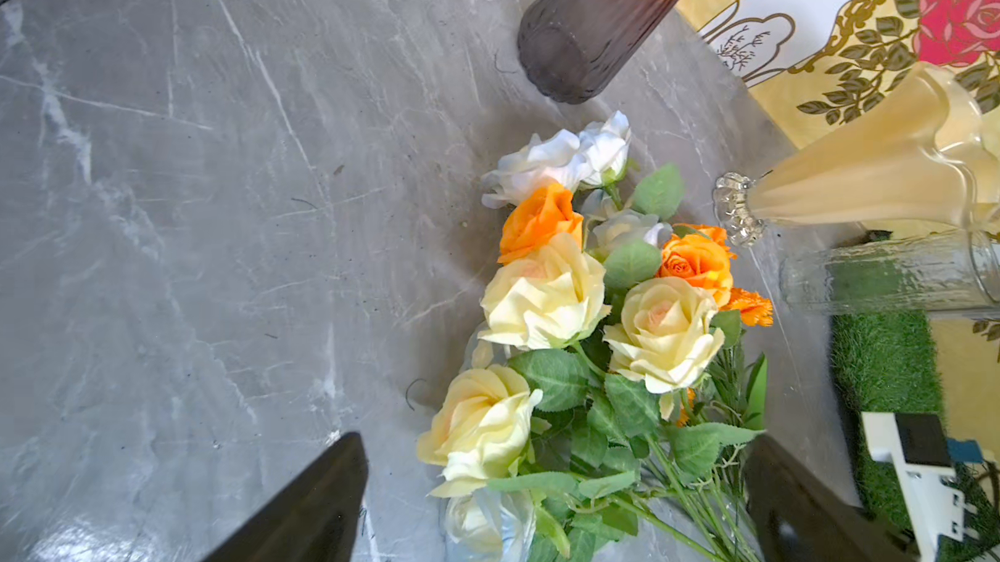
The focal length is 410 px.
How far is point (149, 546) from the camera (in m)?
0.214
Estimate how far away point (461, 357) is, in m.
0.318
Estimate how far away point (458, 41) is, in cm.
37.7
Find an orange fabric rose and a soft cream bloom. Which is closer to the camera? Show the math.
Orange fabric rose: at (754, 307), depth ≈ 36.1 cm
Soft cream bloom: at (545, 307), depth ≈ 25.4 cm
Comparison: 25.4 < 36.1
Answer: soft cream bloom
